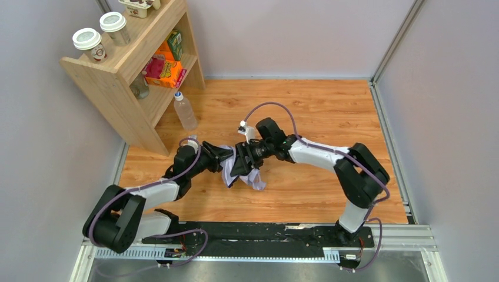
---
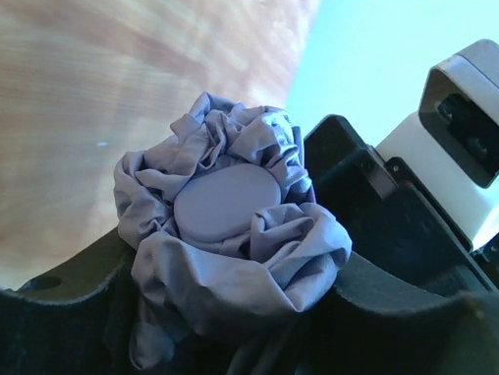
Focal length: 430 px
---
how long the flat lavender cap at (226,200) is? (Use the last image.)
2.5 centimeters.
